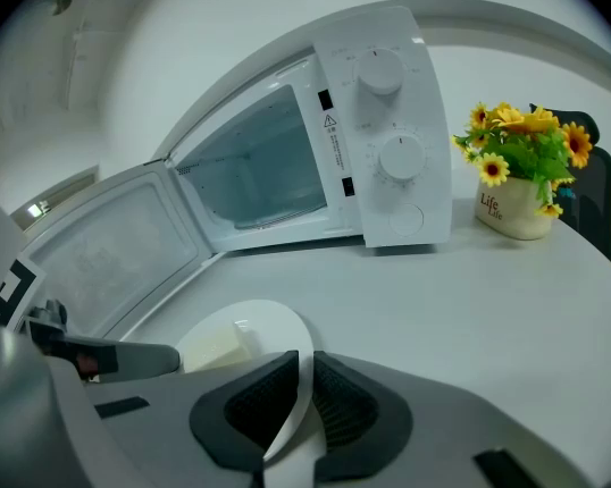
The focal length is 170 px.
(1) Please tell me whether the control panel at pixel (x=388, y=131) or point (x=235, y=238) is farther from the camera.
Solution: Point (x=235, y=238)
